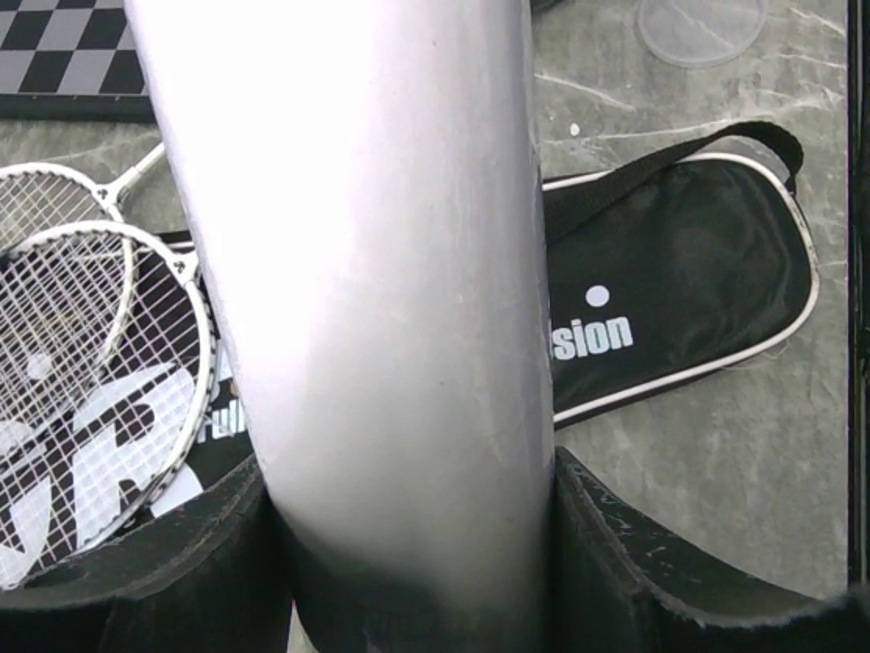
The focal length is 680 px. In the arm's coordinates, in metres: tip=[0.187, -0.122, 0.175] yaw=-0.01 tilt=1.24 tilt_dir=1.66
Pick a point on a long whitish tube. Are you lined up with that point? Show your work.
Long whitish tube: at (345, 110)
Where the gripper would land if it went straight down: (429, 458)
Error right in the picture ≈ 0.014 m (measured in the arm's xy plane; from this camera angle, the point appears left of the landing spot)
Error up in the picture ≈ 0.025 m
Picture right, in the arm's axes = (cos(yaw), sin(yaw)) = (cos(-0.01), sin(-0.01)) = (1.000, -0.010)
Picture up, in the arm's axes = (-sin(yaw), cos(yaw)) = (0.010, 1.000)
Move = error right × picture right + error up × picture up = 0.014 × (1.000, -0.010) + 0.025 × (0.010, 1.000) = (0.014, 0.025) m
Goal = tip + move = (0.187, -0.122) + (0.014, 0.025) = (0.201, -0.097) m
Length of the move = √(0.014² + 0.025²) = 0.029 m
Lined up (within 0.02 m)? 0.029 ≥ 0.02, so no
